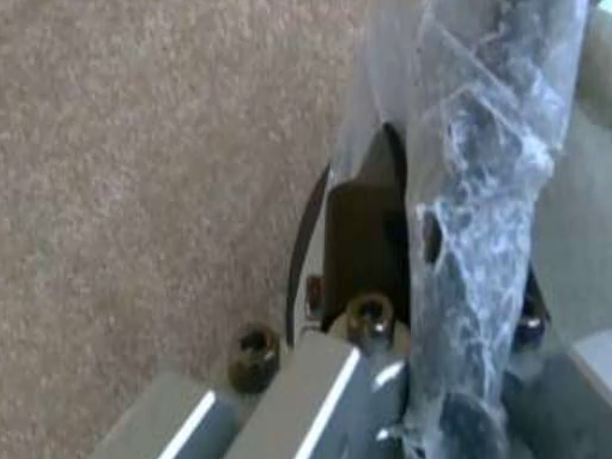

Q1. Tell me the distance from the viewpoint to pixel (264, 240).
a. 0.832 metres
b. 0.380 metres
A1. b

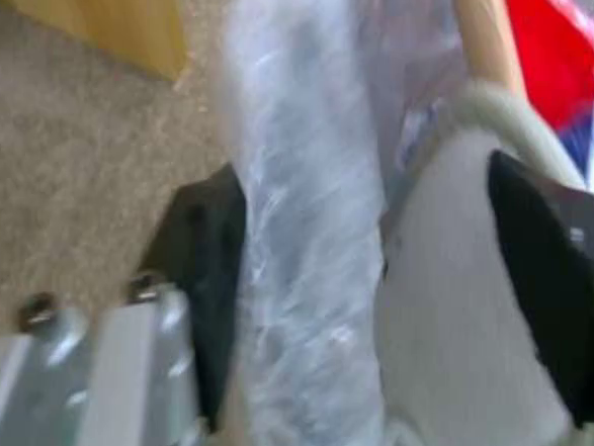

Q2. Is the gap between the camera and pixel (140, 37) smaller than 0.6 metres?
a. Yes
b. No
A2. a

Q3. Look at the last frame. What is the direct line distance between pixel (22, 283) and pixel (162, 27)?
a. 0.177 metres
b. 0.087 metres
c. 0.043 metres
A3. a

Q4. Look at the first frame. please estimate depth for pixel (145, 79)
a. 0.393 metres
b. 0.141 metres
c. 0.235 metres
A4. a

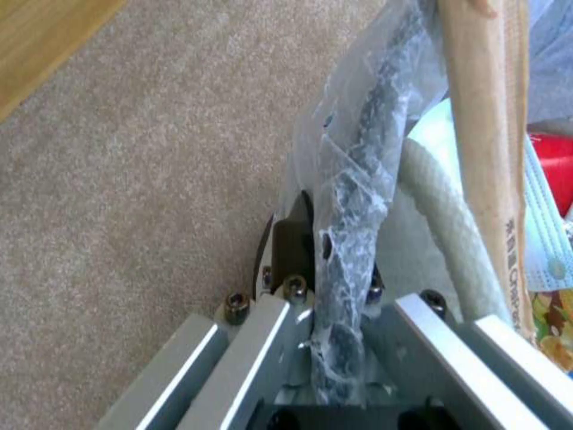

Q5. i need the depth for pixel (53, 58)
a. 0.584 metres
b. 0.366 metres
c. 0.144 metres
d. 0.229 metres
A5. b

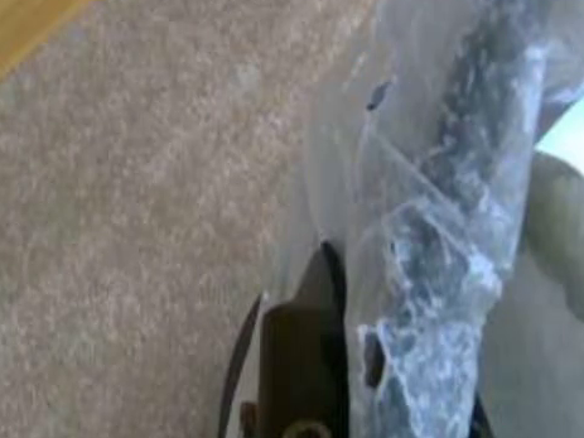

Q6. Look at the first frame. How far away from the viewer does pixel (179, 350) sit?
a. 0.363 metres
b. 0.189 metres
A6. a

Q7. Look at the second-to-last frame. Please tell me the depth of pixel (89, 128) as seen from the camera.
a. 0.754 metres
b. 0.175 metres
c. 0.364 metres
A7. c

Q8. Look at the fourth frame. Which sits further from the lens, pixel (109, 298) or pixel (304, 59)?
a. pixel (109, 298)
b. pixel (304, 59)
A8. b

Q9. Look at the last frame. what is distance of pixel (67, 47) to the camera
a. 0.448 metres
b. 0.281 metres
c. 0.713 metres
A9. a

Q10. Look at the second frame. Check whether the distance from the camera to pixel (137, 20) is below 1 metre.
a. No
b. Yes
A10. b

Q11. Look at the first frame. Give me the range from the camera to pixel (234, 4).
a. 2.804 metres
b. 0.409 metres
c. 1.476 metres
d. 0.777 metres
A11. b

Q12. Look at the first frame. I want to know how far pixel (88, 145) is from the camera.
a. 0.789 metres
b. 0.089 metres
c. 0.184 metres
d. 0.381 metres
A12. d

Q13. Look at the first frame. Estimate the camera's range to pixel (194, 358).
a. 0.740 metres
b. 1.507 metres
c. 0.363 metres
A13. c

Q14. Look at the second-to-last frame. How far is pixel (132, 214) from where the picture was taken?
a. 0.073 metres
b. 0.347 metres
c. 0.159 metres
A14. b

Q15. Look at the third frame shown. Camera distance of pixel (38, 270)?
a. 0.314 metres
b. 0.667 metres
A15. a

